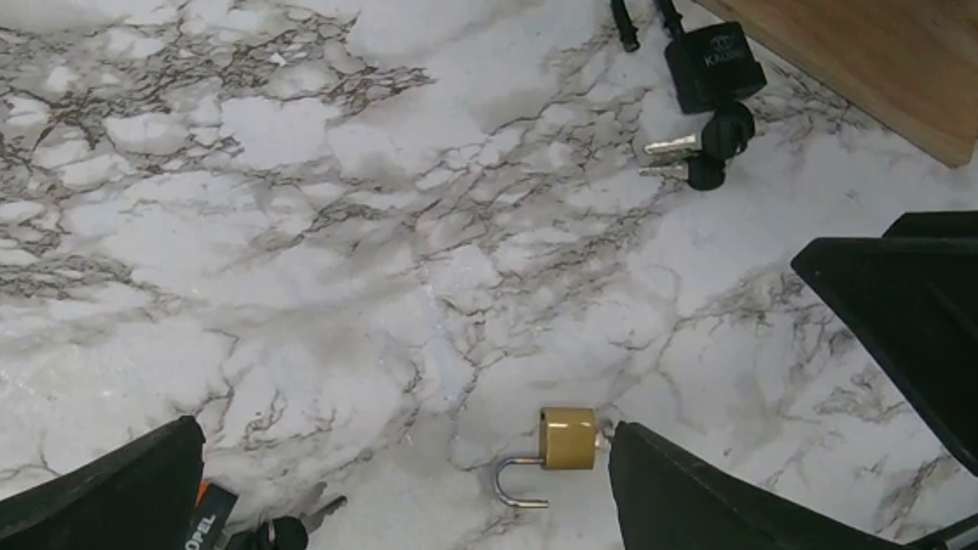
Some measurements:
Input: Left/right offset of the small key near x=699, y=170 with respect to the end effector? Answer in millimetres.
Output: right: 182
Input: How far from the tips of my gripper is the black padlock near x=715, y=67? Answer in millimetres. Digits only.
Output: 403
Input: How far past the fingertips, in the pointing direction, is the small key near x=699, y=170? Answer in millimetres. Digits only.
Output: 301
